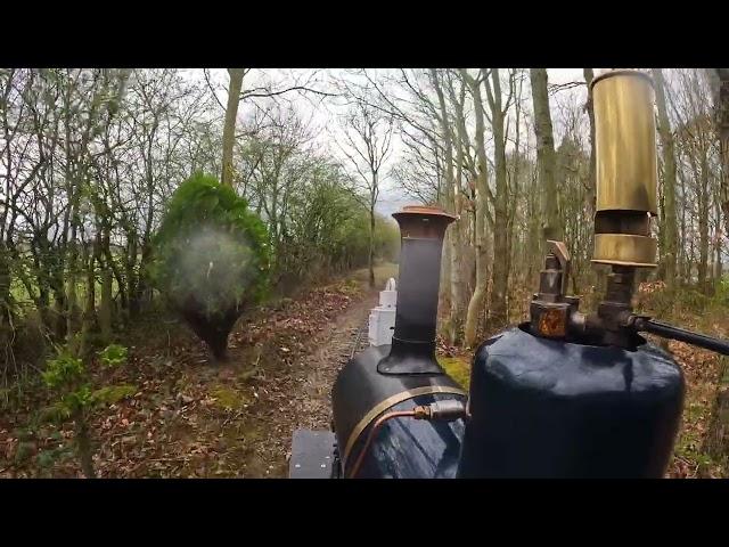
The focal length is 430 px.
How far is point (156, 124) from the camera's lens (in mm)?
3189

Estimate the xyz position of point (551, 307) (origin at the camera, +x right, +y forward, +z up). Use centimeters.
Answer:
(28, 64, -5)

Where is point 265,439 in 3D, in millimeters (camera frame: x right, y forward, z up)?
(-647, 2811, -1088)

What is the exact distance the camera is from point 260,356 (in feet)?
12.1

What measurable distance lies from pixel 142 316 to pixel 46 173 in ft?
3.92

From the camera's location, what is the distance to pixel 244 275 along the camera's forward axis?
3158 mm

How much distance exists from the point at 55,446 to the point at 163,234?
4.59 ft

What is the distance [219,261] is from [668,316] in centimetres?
327

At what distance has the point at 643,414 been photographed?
1.78 feet

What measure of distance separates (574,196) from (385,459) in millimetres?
4424

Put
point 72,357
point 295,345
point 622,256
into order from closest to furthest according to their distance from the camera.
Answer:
1. point 622,256
2. point 72,357
3. point 295,345

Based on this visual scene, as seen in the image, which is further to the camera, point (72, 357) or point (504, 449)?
point (72, 357)

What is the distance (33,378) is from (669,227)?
495cm

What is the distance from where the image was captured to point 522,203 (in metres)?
6.94

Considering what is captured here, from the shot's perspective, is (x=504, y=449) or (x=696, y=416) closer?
(x=504, y=449)

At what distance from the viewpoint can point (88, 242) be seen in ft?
9.13

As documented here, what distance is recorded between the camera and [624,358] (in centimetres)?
57

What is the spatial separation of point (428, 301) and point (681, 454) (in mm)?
1501

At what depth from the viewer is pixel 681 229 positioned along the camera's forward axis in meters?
4.11

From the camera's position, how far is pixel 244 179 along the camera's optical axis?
4.21m

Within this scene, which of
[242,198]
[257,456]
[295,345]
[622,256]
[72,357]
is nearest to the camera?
[622,256]

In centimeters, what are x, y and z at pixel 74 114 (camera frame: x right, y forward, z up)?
(-175, 259, 96)

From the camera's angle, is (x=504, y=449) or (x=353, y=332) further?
(x=353, y=332)
